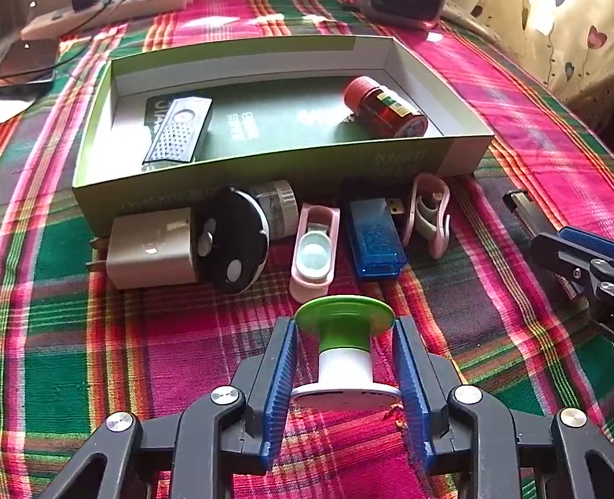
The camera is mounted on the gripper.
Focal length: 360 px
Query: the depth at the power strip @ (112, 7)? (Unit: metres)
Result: 0.348 m
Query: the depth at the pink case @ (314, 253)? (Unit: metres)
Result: 0.149 m
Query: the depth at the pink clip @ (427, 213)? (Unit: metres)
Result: 0.181 m
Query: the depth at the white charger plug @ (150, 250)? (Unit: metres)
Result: 0.143 m
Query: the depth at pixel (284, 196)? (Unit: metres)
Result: 0.160 m
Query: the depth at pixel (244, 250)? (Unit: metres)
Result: 0.144 m
